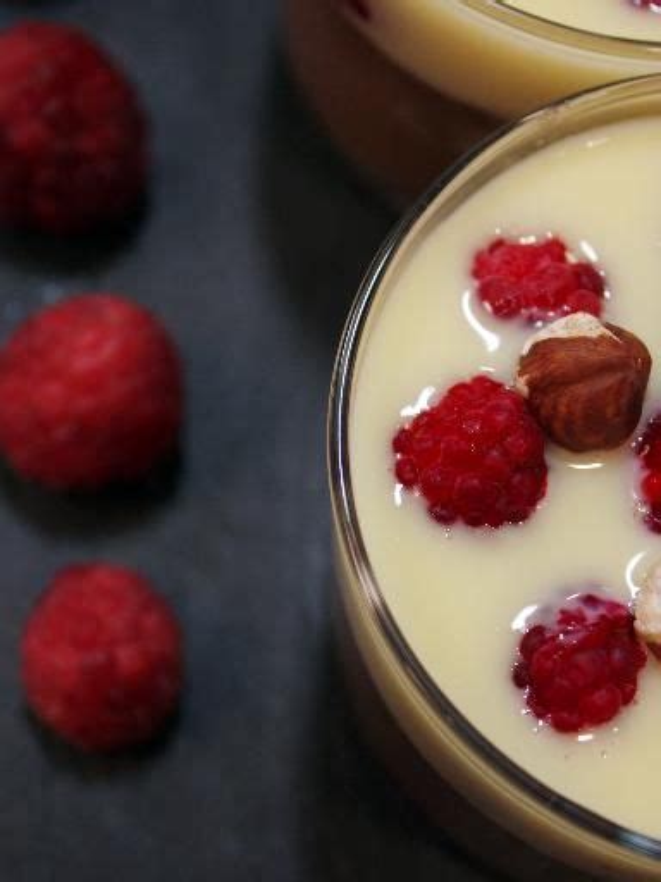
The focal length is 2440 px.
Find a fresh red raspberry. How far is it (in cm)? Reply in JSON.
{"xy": [102, 657], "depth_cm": 27.4}
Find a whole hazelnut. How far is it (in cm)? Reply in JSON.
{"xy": [584, 381], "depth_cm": 23.3}
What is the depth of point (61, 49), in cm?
29.4
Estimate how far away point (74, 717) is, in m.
0.277
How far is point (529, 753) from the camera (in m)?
0.231
